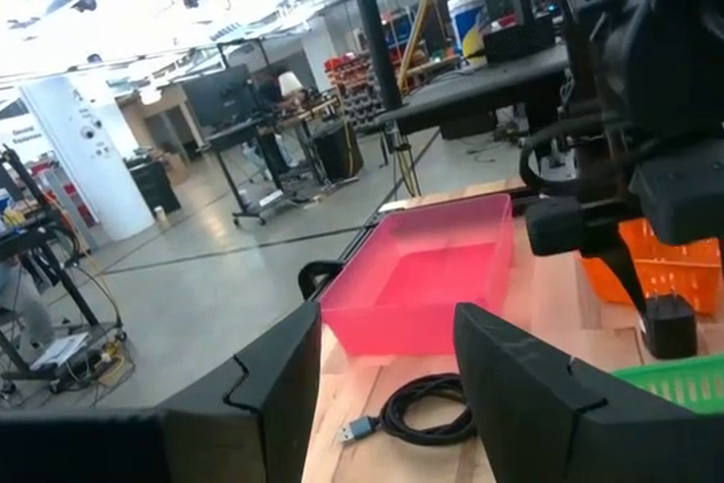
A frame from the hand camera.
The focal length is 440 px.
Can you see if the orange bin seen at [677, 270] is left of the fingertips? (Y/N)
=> N.
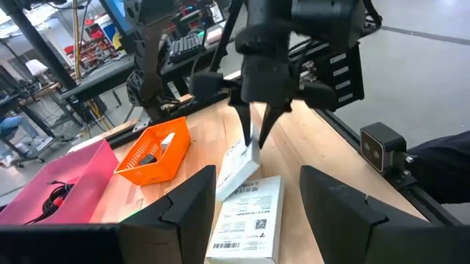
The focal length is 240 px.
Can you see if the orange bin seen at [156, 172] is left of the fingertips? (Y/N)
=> Y.
